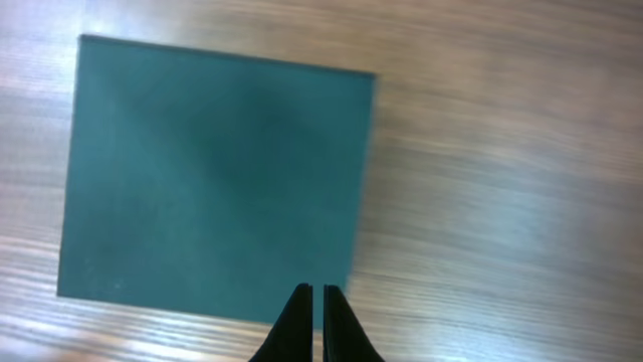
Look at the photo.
Q1. How far into the scene is the spot @ x=210, y=172, counting from the camera (centimeters)? Leave out the unit.
A1. 22

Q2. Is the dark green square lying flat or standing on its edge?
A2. It appears to be lying flat.

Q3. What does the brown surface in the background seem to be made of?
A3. It seems to be made of wood, or something with a wood-grain look.

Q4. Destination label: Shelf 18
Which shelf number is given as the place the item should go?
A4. The item should go on shelf 18.

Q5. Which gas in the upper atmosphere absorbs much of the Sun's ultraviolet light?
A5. Ozone

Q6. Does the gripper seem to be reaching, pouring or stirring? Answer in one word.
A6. Reaching

